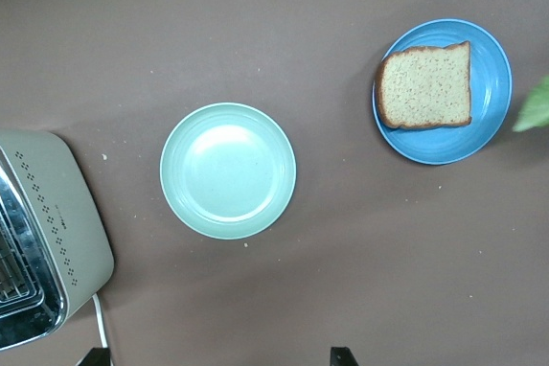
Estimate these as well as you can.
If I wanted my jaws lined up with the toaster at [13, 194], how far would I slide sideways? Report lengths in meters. 0.235 to the left
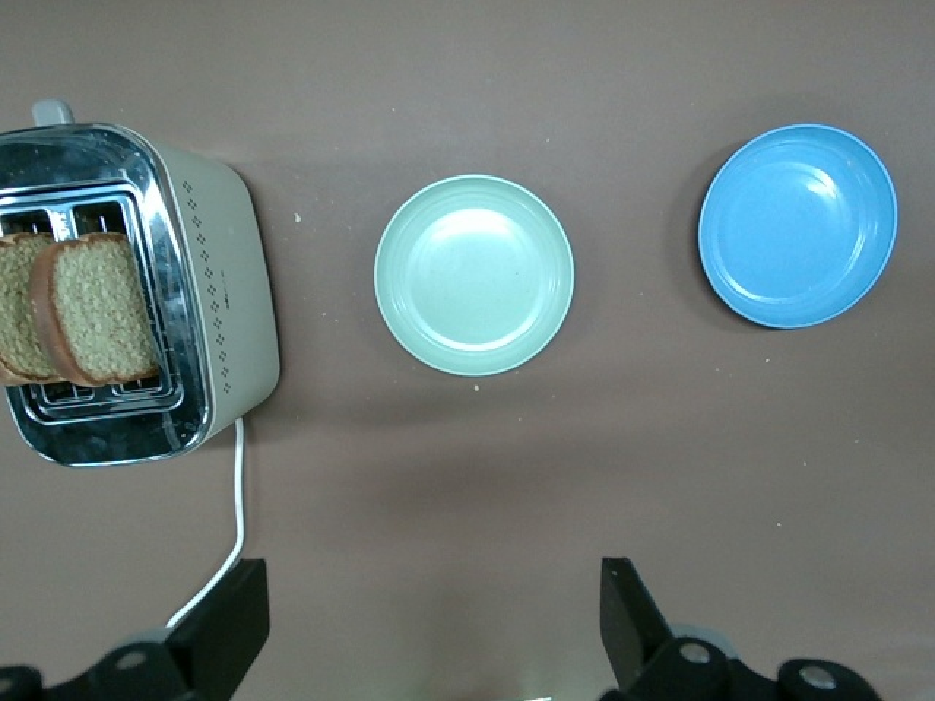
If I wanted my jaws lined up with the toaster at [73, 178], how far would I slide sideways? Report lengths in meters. 0.269 to the left
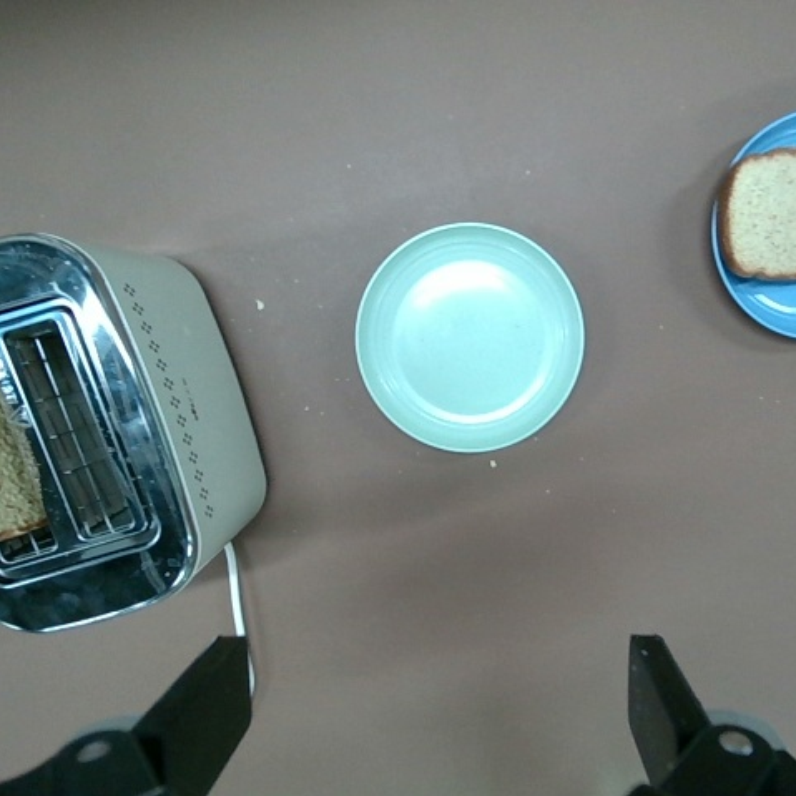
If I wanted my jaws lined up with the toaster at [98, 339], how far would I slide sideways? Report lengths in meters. 0.226 to the left
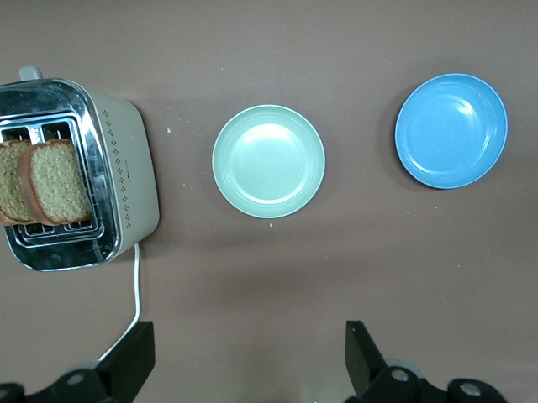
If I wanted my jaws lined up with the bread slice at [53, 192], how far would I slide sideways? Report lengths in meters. 0.257 to the left
